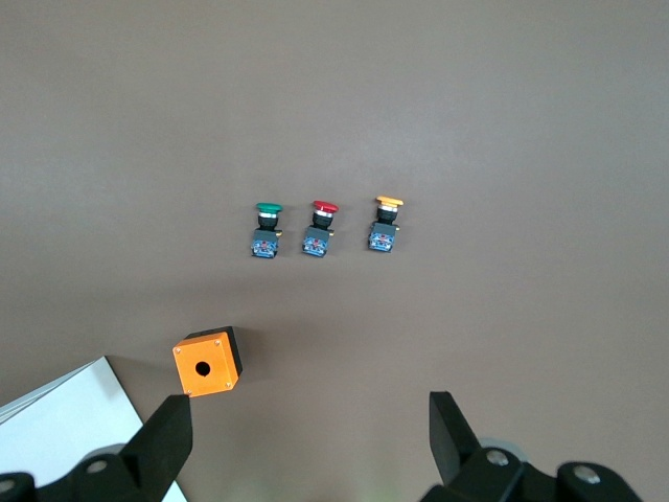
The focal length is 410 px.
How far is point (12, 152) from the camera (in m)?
0.602
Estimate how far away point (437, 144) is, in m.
0.597
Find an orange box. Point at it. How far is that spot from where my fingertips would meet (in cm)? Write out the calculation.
Where the fingertips would meet: at (310, 399), depth ≈ 16.4 cm
Orange box: at (207, 360), depth ≈ 57.8 cm
Forward = object depth - fingertip depth = 57.8 - 16.4 = 41.4 cm
Right of the fingertips ≈ -17.5 cm
Down from the fingertips ≈ 9.4 cm
Distance = √(forward² + right² + down²) = √(41.4² + (-17.5)² + 9.4²) = 45.9 cm
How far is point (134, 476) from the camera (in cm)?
11.3
